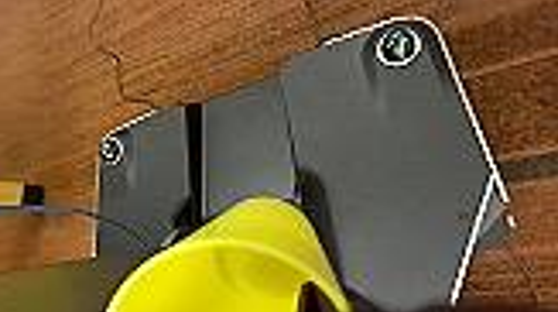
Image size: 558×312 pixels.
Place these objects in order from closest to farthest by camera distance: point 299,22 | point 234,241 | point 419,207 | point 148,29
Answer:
point 234,241 < point 419,207 < point 299,22 < point 148,29

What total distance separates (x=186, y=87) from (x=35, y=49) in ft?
2.12

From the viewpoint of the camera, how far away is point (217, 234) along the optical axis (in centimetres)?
10.7

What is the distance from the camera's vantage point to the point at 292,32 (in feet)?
2.33

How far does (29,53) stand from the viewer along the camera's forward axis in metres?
1.02

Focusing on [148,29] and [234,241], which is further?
[148,29]

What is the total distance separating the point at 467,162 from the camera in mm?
365

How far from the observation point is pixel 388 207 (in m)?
0.39

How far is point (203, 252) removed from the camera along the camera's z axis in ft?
0.48

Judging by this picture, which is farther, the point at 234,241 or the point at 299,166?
the point at 299,166

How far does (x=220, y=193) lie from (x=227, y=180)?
2.6 centimetres

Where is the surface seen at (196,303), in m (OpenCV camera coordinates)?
(-0.037, 0.067, 0.139)

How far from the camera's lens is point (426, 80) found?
0.41 meters

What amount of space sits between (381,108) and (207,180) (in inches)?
12.51

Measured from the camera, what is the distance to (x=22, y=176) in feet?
3.10

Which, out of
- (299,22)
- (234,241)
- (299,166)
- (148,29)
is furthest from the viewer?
(148,29)

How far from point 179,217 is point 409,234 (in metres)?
0.35

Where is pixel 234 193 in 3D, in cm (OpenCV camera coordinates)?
(-7.5, 6.4, 52.0)

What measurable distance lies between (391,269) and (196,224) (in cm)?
30.4

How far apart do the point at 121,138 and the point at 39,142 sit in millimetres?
590

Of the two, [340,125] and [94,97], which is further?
[94,97]

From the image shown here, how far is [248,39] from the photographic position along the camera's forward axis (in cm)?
75.8

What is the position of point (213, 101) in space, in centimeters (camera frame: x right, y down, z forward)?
(-13.1, -11.0, 62.2)
